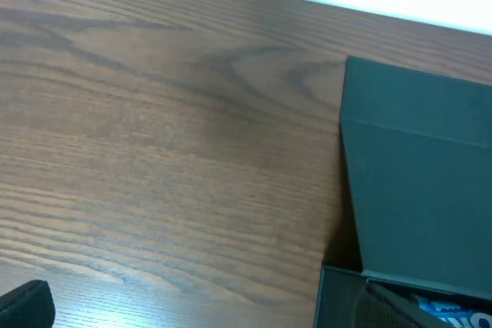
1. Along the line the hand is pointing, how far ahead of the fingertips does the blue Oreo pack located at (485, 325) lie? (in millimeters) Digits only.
145
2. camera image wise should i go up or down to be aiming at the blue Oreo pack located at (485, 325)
down
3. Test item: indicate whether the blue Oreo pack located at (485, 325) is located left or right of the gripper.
right
